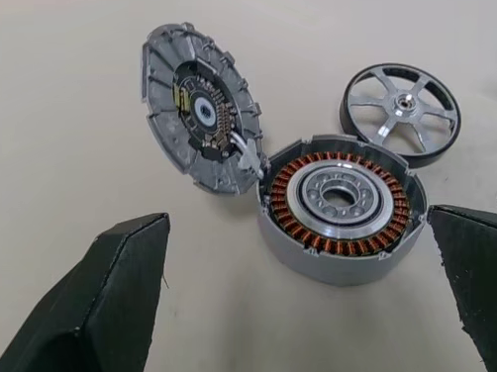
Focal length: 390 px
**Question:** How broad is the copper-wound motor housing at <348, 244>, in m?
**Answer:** about 0.086 metres

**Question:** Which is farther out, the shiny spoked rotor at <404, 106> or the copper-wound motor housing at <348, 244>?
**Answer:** the shiny spoked rotor

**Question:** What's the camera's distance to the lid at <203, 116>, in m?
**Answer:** about 0.195 metres

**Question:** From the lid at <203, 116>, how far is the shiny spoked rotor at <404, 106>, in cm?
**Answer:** about 14.5 centimetres

